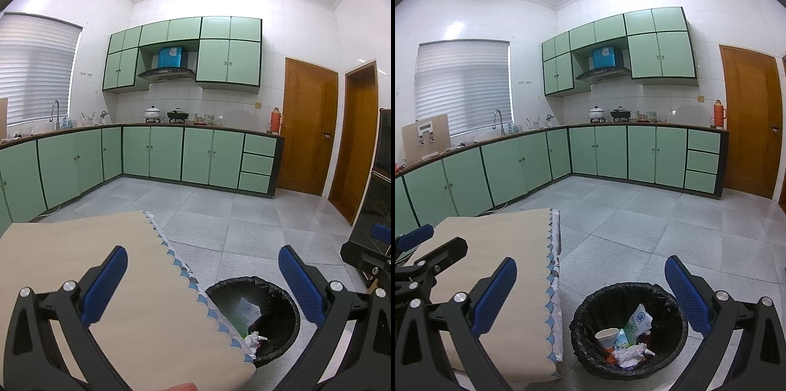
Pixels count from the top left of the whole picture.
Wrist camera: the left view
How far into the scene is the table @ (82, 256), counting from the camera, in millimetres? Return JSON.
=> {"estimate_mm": 374}
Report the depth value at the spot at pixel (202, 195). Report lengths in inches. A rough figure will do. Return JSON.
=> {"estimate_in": 85}
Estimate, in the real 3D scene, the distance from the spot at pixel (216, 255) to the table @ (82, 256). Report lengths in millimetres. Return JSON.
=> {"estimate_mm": 935}
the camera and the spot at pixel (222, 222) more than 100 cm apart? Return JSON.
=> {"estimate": true}
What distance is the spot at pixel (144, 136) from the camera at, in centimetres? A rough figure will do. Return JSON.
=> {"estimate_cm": 233}
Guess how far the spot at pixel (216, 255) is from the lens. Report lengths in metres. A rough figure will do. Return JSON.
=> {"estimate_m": 1.17}
